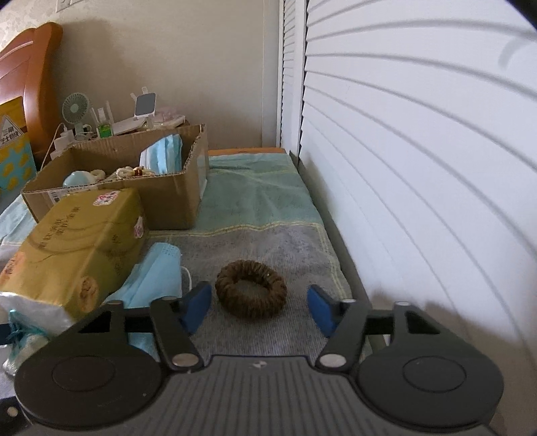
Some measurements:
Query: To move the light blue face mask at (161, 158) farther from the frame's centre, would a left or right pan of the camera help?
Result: Right
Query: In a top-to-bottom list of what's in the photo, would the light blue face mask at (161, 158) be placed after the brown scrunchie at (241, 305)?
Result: No
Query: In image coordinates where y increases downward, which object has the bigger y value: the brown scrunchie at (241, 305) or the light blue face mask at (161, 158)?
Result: The brown scrunchie
